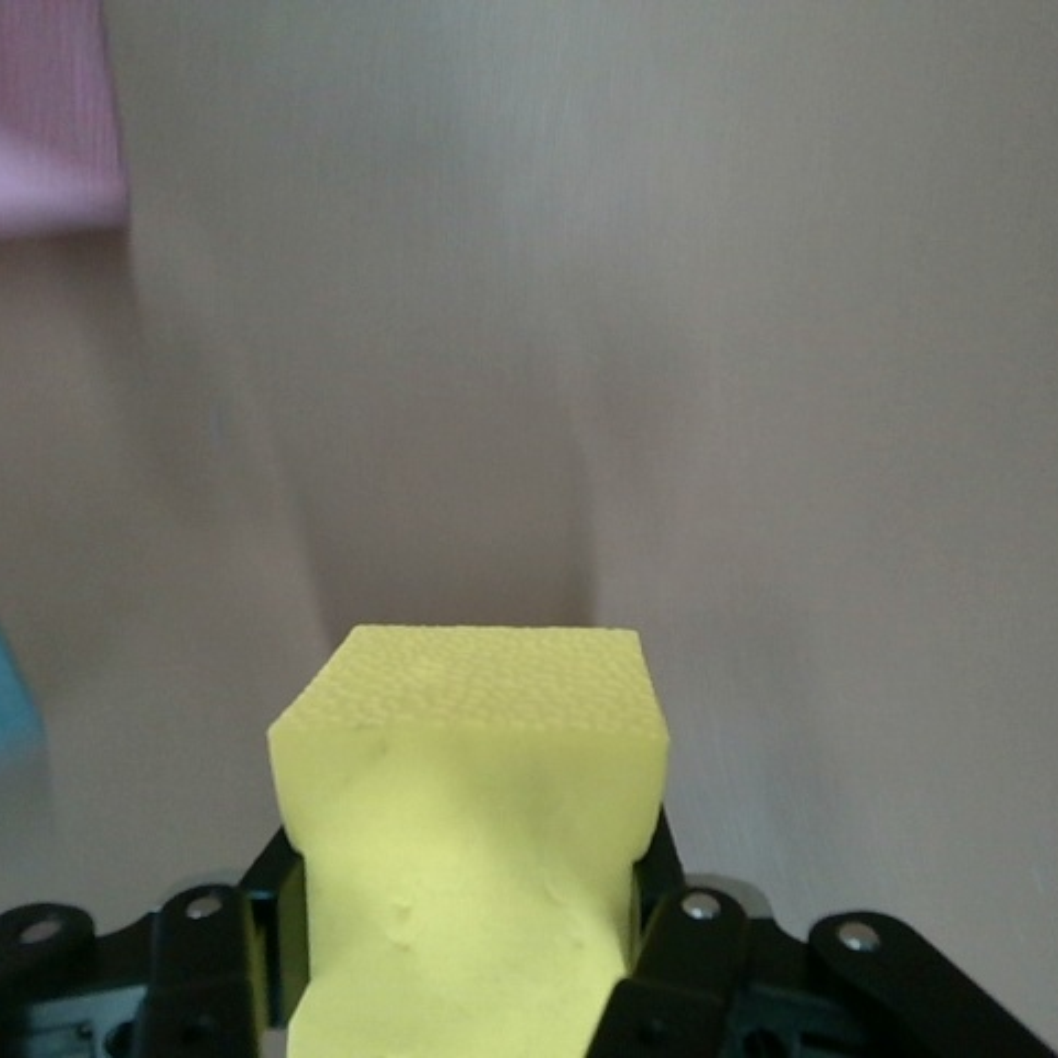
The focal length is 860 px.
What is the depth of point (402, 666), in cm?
14.8
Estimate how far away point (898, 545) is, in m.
0.214
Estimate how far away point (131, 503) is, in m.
0.221
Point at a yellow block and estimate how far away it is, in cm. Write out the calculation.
Position in the image: (470, 772)
Edge pixels: (294, 841), (646, 841)
Apparent size = 646 - 294 = 352 px
Actual size ≈ 5.3 cm
Distance from the camera = focal length * actual size / apparent size = 860 * 5.3 / 352 = 12.9 cm
